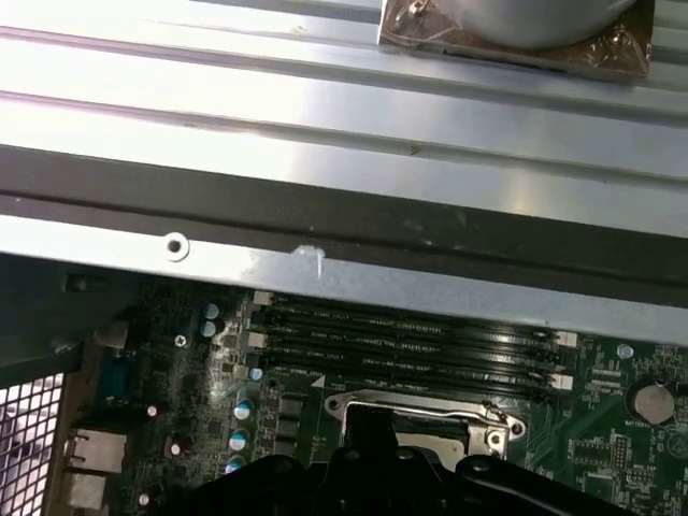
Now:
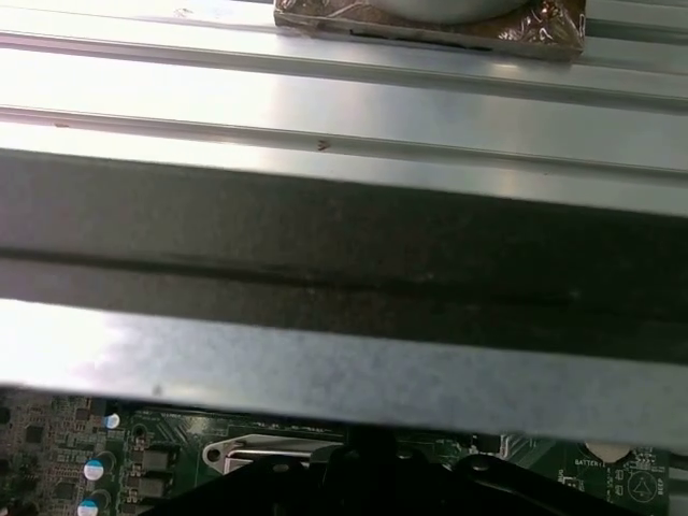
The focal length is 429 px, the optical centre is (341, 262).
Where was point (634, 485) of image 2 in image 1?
[673, 443]
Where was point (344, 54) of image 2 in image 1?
[437, 71]
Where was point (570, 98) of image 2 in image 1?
[631, 116]
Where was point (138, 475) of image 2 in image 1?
[272, 418]
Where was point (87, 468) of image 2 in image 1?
[237, 409]
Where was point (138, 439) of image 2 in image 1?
[272, 389]
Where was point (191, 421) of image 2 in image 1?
[315, 377]
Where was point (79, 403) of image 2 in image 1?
[224, 360]
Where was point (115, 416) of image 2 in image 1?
[259, 370]
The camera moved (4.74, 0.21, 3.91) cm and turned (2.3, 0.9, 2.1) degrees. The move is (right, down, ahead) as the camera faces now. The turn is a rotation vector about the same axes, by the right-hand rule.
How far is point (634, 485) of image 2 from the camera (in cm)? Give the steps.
Same point in image 1: (673, 443)
Lens distortion: small
Corrected for the turn = (673, 443) rotated by (-2.3, -0.9, -2.1) degrees = (675, 449)
Parallax in x = 675 - 634 = 41 px
Pixels from centre = 675 - 341 = 334 px
Depth = (focal length * move right - pixels from centre * move ahead) / parallax = (429 * 4.74 - 334 * 3.91) / 41 = (2033.46 - 1305.94) / 41 = 727.52 / 41 = 17.7 cm
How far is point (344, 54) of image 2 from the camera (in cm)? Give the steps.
Same point in image 1: (437, 71)
Lens distortion: small
Corrected for the turn = (437, 71) rotated by (-2.3, -0.9, -2.1) degrees = (422, 89)
Parallax in x = 422 - 344 = 78 px
Pixels from centre = 422 - 341 = 81 px
Depth = (focal length * move right - pixels from centre * move ahead) / parallax = (429 * 4.74 - 81 * 3.91) / 78 = (2033.46 - 316.71) / 78 = 1716.75 / 78 = 22.0 cm
